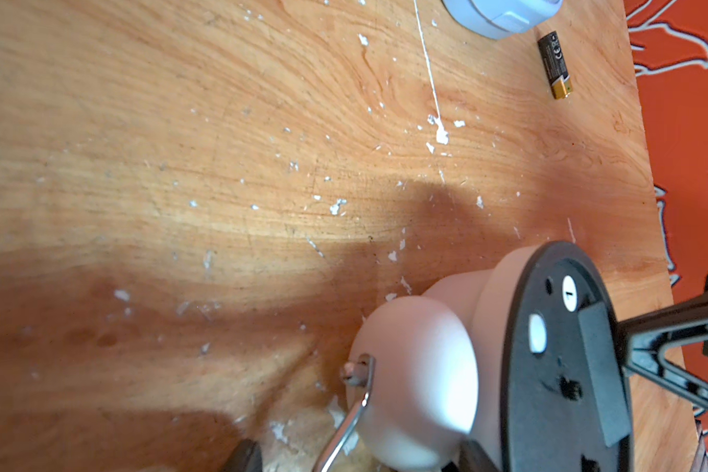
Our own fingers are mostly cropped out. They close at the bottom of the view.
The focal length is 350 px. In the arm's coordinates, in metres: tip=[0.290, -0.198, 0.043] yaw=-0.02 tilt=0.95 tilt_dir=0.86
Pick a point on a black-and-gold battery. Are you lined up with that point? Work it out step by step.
Black-and-gold battery: at (549, 45)
Where the gripper would land, going straight down: (315, 439)
Error right in the picture: about 0.206 m
Error up in the picture: about 0.251 m
Picture right, in the arm's axes = (cos(yaw), sin(yaw)) = (cos(-0.02), sin(-0.02)) = (1.000, -0.020)
Picture up, in the arm's axes = (-sin(yaw), cos(yaw)) = (0.020, 1.000)
Move = error right * picture right + error up * picture up = 0.206 * (1.000, -0.020) + 0.251 * (0.020, 1.000) = (0.211, 0.247) m
New position = tip + move = (0.290, -0.198) + (0.211, 0.247) = (0.501, 0.049) m
Distance to move = sqrt(0.211^2 + 0.247^2) = 0.325 m
Lined up (within 0.02 m)? 0.325 >= 0.02, so no
